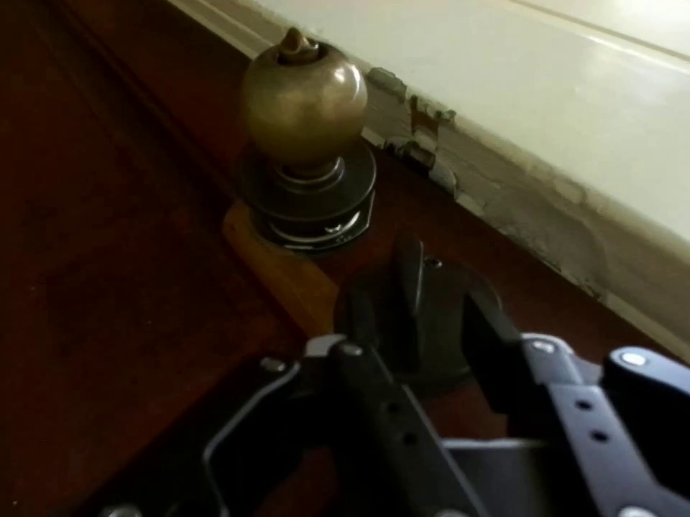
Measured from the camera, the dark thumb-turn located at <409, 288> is 186 millimetres away.
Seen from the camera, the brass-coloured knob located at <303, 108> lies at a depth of 201 millimetres.
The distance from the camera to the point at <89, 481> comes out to 189 millimetres.
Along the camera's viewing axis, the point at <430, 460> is 82 millimetres out.
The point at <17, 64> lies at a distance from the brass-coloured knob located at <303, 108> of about 372 millimetres.
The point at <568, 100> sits 252 millimetres from the camera.
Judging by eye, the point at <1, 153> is 346 millimetres from the camera.
